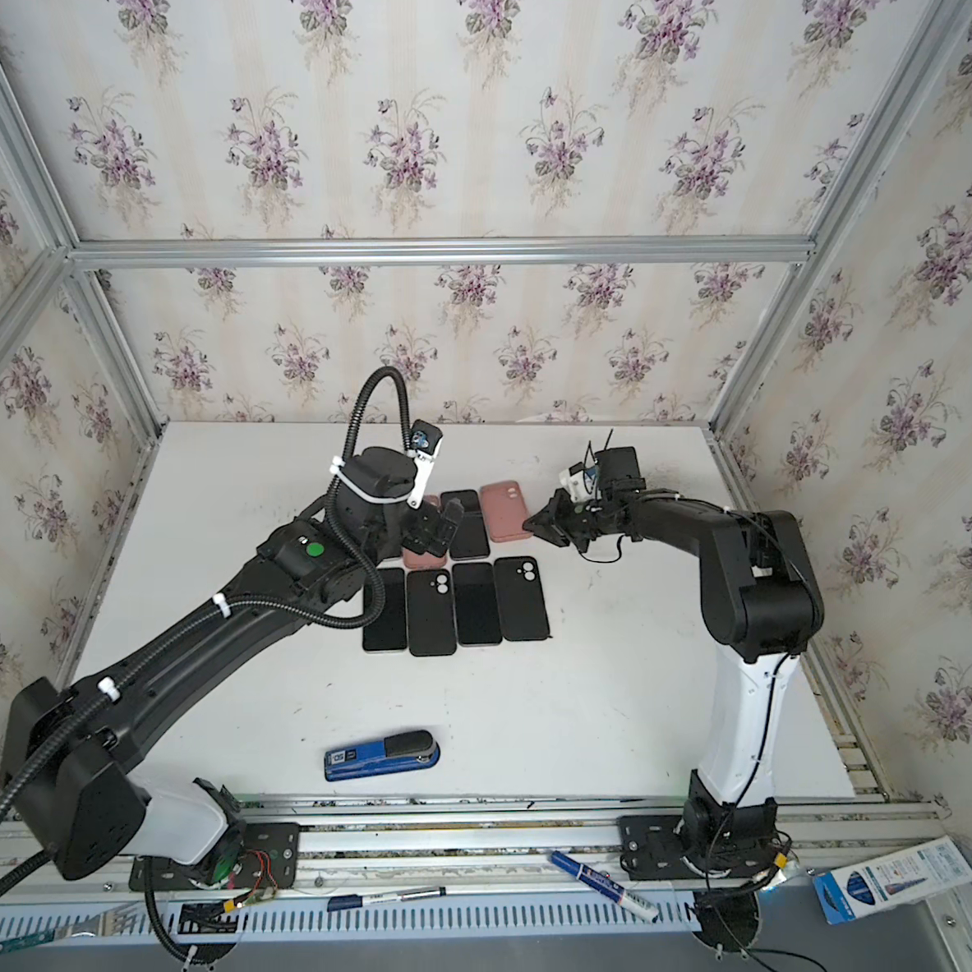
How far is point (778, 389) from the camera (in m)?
1.127
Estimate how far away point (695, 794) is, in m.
0.687
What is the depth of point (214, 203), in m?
0.977
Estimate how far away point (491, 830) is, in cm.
77.4
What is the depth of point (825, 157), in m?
0.901
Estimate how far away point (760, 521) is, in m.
0.623
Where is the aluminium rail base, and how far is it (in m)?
(375, 836), 0.762 m
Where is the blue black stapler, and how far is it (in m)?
(399, 749), 0.783 m
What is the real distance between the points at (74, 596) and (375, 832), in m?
0.625
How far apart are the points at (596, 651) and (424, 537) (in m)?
0.429
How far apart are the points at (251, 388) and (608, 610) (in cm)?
79.6
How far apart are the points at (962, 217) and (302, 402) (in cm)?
106.2
